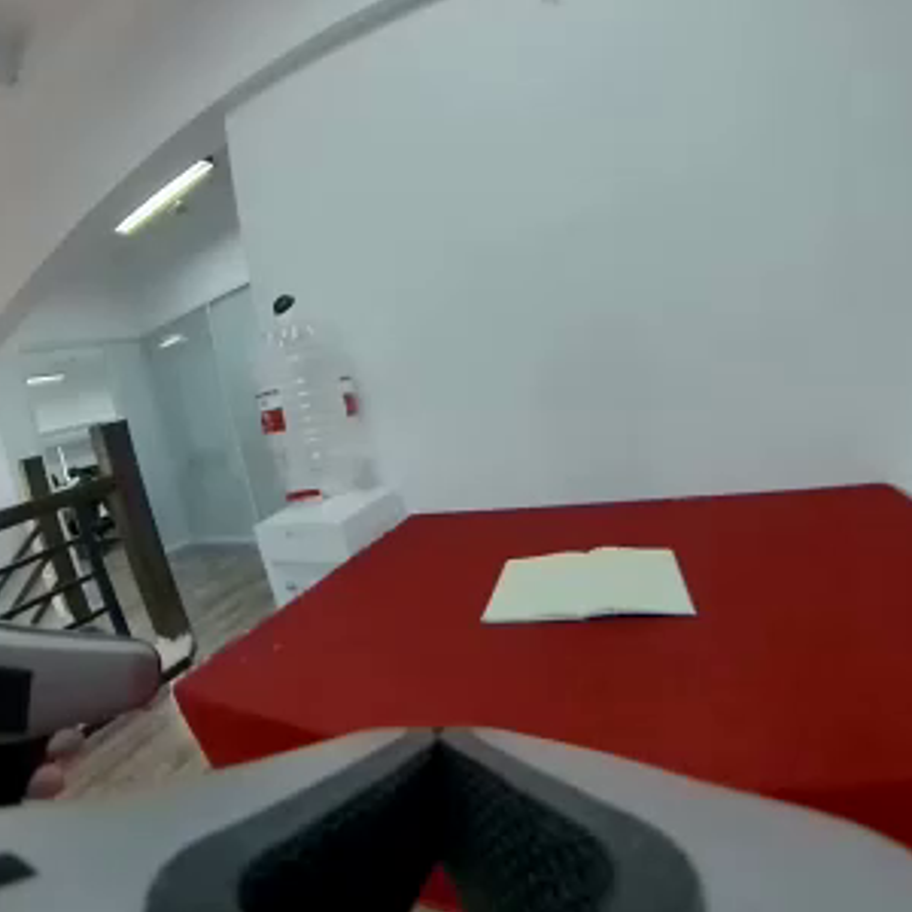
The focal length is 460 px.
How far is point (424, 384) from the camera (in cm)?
118.4
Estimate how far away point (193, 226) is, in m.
3.62
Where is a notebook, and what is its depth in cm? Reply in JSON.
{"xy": [594, 588], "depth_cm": 67.3}
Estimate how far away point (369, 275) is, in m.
1.16
